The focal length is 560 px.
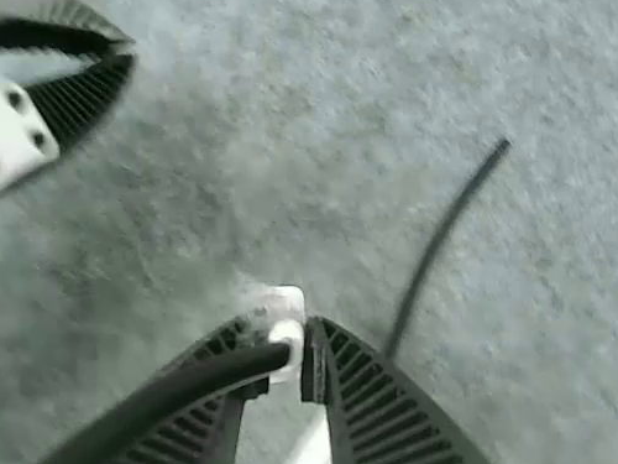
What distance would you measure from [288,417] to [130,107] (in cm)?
13.7

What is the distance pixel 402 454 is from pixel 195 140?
0.168 meters

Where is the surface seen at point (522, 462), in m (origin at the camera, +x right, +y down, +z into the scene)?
(0.087, 0.094, 0.224)

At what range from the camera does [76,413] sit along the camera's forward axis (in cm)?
20.0

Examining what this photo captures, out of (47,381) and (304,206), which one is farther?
(304,206)

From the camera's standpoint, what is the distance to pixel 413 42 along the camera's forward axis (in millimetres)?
251

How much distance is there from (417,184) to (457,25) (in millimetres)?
80

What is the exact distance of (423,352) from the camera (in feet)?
0.740

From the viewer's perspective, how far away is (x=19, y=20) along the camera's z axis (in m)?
0.153

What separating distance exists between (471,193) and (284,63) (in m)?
0.098

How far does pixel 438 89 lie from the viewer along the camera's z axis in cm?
24.9

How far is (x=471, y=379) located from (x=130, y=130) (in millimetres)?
170

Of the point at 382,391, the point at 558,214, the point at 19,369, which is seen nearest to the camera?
the point at 382,391

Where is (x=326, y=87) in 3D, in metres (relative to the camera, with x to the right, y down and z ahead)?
(0.008, -0.062, 0.240)

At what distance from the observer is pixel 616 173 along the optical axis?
25.7cm

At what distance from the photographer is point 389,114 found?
0.243 m

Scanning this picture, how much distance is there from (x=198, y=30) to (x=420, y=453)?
0.201 metres

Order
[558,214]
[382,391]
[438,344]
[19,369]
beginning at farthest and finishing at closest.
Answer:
[558,214] > [438,344] > [19,369] > [382,391]

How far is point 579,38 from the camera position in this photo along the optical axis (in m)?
0.268

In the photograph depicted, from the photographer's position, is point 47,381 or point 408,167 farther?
point 408,167

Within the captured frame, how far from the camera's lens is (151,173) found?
0.221m

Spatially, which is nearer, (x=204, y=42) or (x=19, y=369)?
(x=19, y=369)

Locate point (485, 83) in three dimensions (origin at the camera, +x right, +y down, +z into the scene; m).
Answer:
(0.080, -0.068, 0.254)
